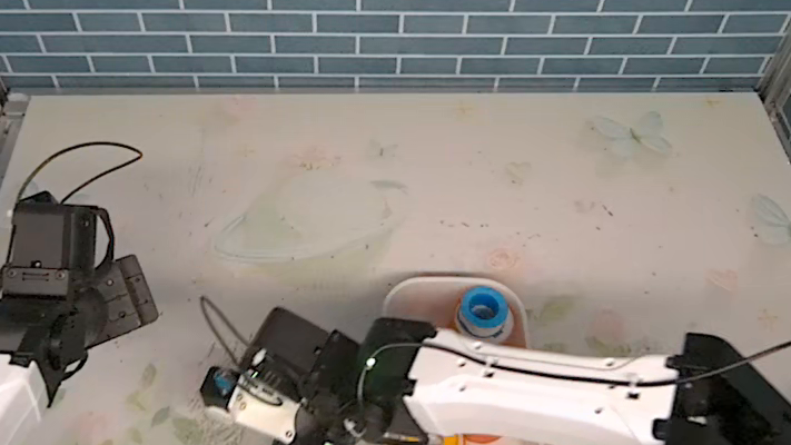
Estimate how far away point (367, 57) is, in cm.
123.0
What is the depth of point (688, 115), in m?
1.232
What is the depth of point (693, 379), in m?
0.524
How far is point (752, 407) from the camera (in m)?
0.493
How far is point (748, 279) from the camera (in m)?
1.047
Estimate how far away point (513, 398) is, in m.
0.536
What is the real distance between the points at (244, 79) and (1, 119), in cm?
36.8
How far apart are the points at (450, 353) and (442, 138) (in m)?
0.639
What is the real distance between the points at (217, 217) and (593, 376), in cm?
66.4
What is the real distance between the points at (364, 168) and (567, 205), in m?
0.282
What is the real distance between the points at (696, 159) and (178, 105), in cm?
75.8
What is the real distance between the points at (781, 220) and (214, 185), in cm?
77.0
